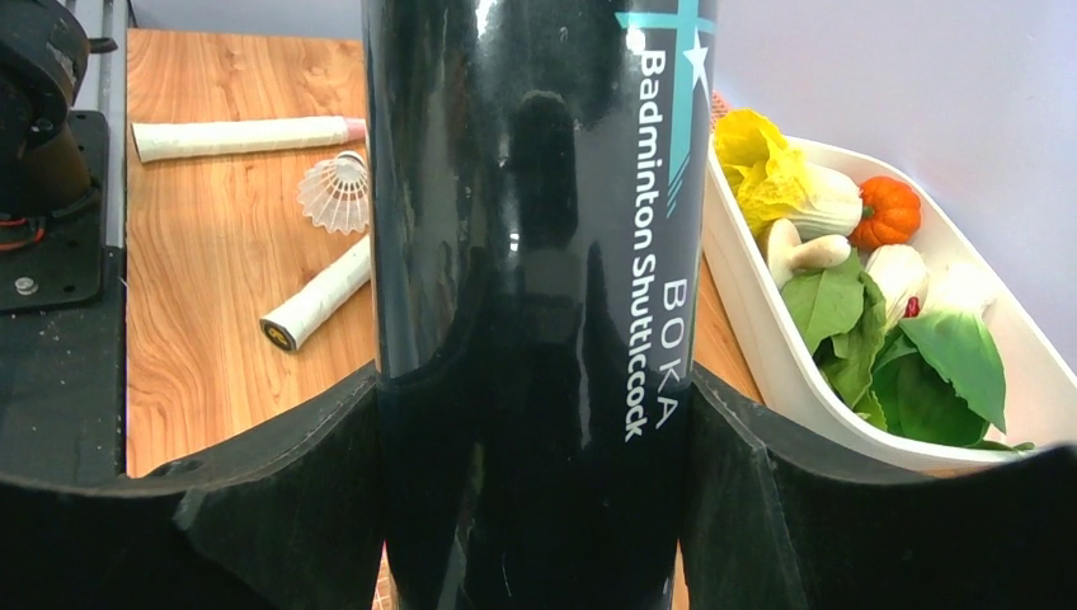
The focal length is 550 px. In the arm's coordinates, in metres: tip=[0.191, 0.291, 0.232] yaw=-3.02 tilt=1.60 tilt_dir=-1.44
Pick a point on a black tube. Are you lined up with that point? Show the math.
Black tube: pixel (540, 115)
Going straight down, the gripper lands at: (511, 367)
Error right in the picture ≈ -0.015 m (measured in the arm's xy plane; from this camera angle, the point appears right of the landing spot)
Error up in the picture ≈ -0.014 m (measured in the arm's xy plane; from this camera angle, the point appears above the landing spot)
Picture right, in the arm's axes = (cos(yaw), sin(yaw)) = (cos(-3.02), sin(-3.02)) = (-0.993, -0.121)
Picture up, in the arm's axes = (-sin(yaw), cos(yaw)) = (0.121, -0.993)
Move = error right * picture right + error up * picture up = -0.015 * (-0.993, -0.121) + (-0.014) * (0.121, -0.993) = (0.013, 0.016) m
New position = tip + move = (0.191, 0.291) + (0.013, 0.016) = (0.204, 0.307) m
Distance to move = sqrt(0.013^2 + 0.016^2) = 0.021 m
Lined up (within 0.02 m)? 0.021 >= 0.02, so no
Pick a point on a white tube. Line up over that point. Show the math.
White tube: pixel (294, 320)
Going straight down, the gripper lands at: (511, 367)
Error right in the picture ≈ -0.106 m
Error up in the picture ≈ 0.142 m
Picture right, in the arm's axes = (cos(yaw), sin(yaw)) = (cos(-3.02), sin(-3.02)) = (-0.993, -0.121)
Picture up, in the arm's axes = (-sin(yaw), cos(yaw)) = (0.121, -0.993)
Move = error right * picture right + error up * picture up = -0.106 * (-0.993, -0.121) + 0.142 * (0.121, -0.993) = (0.122, -0.128) m
New position = tip + move = (0.191, 0.291) + (0.122, -0.128) = (0.313, 0.163) m
Distance to move = sqrt(0.122^2 + (-0.128)^2) = 0.177 m
Lined up before the move (within 0.02 m)? 0.177 >= 0.02, so no
